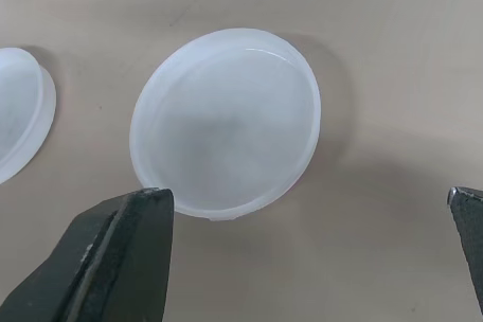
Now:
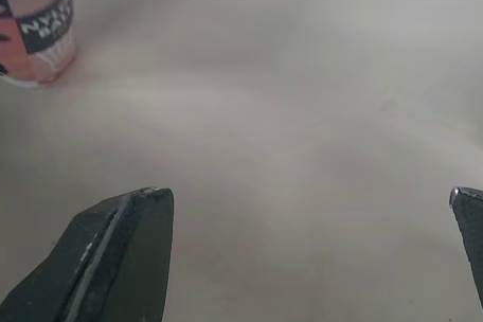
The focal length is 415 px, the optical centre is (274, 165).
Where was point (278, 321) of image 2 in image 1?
out of view
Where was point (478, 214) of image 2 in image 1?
on the gripper
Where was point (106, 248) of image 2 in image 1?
on the gripper
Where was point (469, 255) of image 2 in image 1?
on the gripper
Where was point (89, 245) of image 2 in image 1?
on the gripper
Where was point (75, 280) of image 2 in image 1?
on the gripper
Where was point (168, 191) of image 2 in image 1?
on the gripper
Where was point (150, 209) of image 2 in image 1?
on the gripper
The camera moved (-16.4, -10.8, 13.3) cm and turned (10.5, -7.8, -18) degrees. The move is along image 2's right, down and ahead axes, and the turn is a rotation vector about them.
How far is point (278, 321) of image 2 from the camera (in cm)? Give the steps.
In image 1: out of view, so can't triangulate
Depth ≈ 12.3 cm
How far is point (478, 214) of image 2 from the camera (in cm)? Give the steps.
In image 1: it moves with the camera, so can't triangulate
Depth ≈ 8.8 cm
